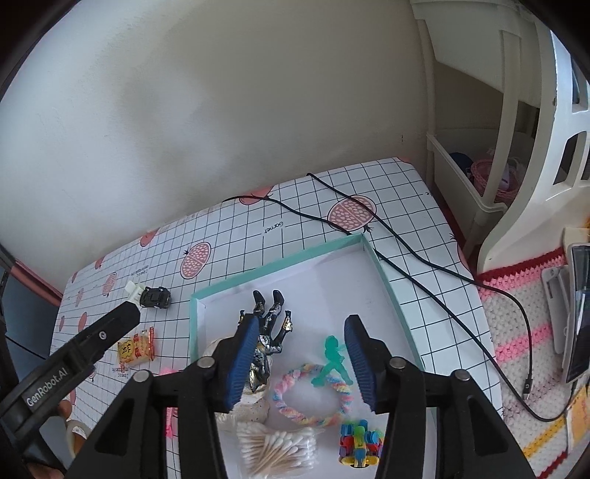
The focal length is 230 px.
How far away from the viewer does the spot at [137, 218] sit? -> ~51.2 centimetres.
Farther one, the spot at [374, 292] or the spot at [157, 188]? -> The spot at [157, 188].
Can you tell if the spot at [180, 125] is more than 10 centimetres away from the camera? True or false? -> True.
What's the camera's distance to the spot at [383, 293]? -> ~22.8 centimetres.
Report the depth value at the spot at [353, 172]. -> ~34.6 centimetres.
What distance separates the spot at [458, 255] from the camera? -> ~22.2 centimetres.
